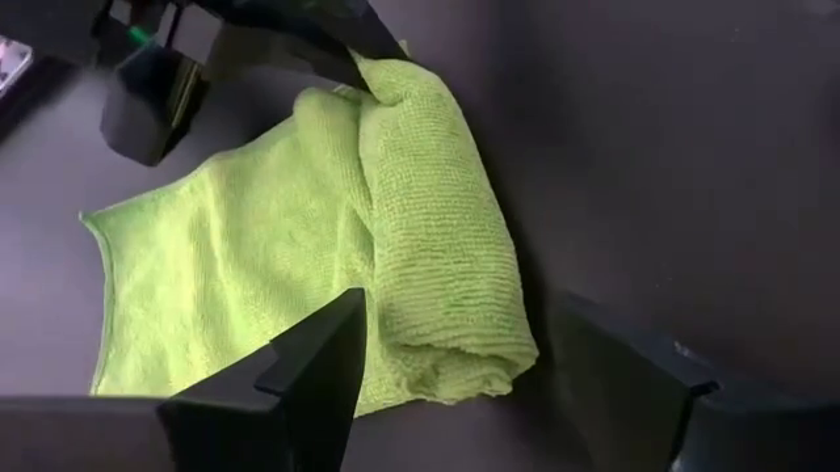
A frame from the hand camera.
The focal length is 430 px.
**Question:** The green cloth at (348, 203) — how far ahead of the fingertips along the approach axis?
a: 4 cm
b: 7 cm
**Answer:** b

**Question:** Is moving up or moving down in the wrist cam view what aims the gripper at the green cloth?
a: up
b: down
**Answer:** a

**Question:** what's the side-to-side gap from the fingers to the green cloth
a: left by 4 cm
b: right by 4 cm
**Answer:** a

